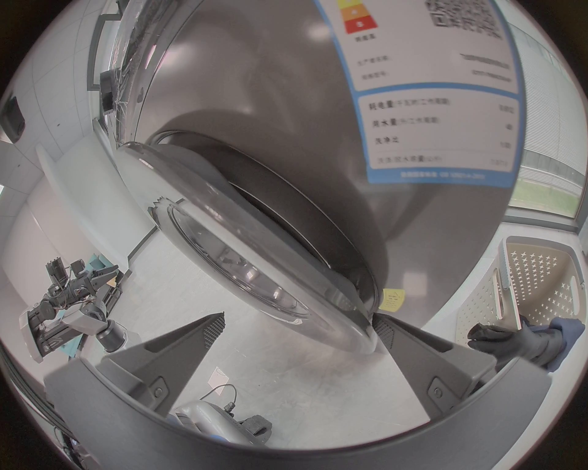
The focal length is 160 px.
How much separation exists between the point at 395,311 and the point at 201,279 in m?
1.253

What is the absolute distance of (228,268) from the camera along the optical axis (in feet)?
1.298

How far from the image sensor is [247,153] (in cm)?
8.0

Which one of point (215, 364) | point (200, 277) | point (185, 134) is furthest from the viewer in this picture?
point (200, 277)

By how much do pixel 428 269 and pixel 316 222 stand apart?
0.260 ft

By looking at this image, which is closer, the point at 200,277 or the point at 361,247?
the point at 361,247

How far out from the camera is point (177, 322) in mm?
836

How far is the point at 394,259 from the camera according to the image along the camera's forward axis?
0.298ft

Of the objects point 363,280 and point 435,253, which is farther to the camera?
point 363,280

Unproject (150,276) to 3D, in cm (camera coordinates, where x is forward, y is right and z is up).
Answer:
(137.3, -160.5, -46.5)

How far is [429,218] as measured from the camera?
61mm

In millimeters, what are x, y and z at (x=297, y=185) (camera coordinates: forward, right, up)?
(81, 2, 26)

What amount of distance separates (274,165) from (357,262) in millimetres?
84

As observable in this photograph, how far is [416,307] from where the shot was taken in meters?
0.119

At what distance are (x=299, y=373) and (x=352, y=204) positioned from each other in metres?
0.646

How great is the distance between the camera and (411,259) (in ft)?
0.275

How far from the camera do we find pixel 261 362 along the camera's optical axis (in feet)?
1.748
